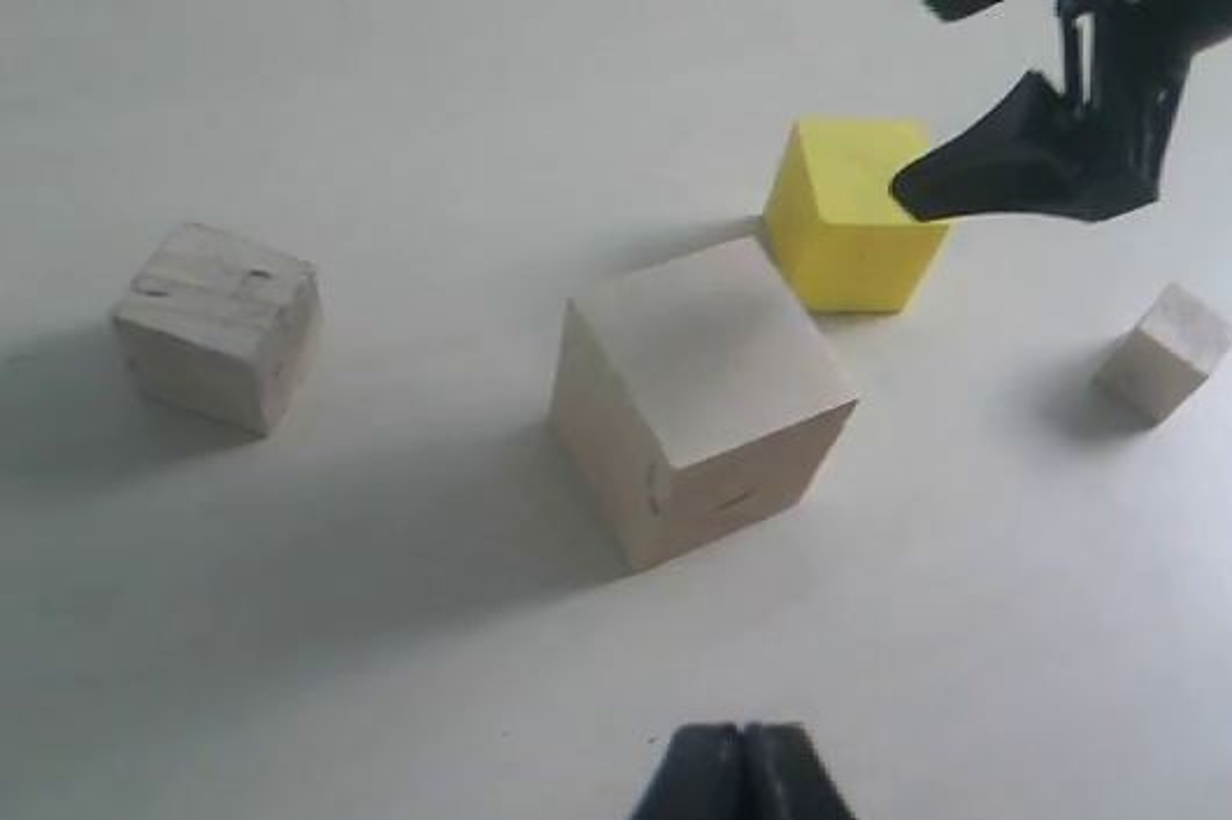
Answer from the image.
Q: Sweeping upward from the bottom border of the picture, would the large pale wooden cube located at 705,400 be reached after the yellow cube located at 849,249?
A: No
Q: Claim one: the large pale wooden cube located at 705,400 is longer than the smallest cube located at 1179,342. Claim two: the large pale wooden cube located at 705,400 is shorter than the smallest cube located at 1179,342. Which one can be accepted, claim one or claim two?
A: Claim one
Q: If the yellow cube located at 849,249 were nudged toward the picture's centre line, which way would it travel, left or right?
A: Left
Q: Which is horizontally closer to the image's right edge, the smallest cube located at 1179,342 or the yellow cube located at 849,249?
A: The smallest cube
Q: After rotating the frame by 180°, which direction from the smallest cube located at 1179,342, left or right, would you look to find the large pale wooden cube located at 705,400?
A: Right
